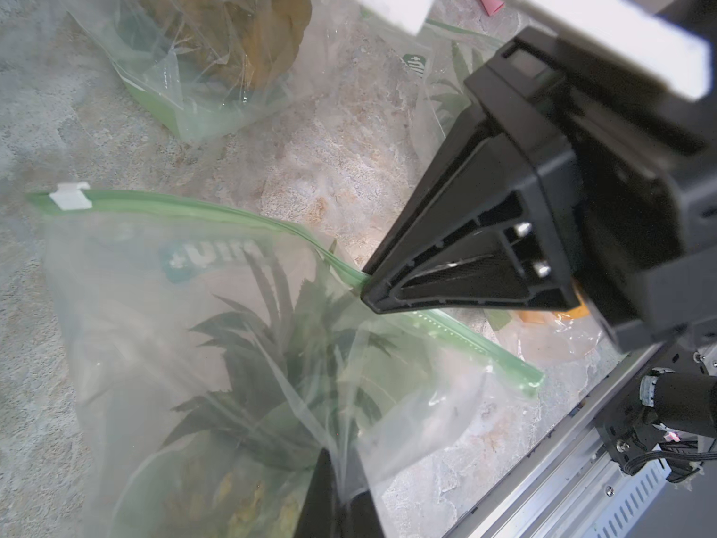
Operator: Of the point at (627, 464) and the point at (463, 490), which sits deeper in the scene?
Robot: point at (627, 464)
Operator: Is the point at (54, 279) or the point at (516, 518) the nearer one?
Robot: point at (54, 279)
Operator: Are the camera and the point at (100, 58) separated by more than 60 cm? Return a boolean.
Robot: False
Operator: Would the point at (582, 401) be farther from the viewpoint than the point at (173, 168)? Return a boolean.
Robot: True
